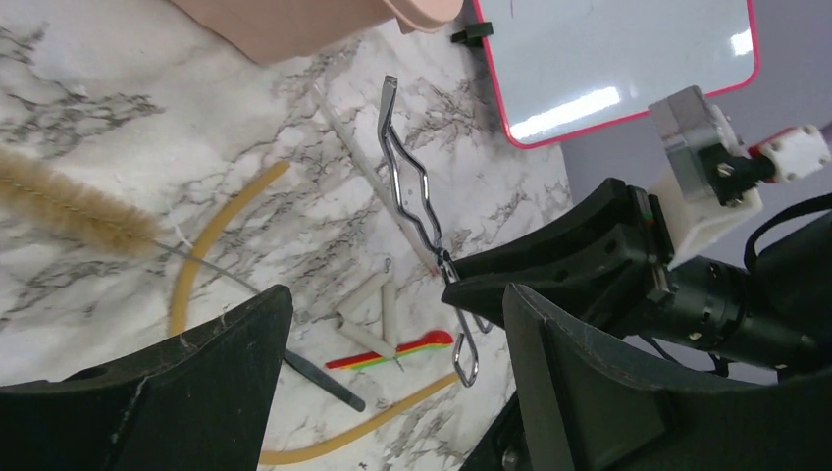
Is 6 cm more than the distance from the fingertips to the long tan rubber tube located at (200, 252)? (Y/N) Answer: N
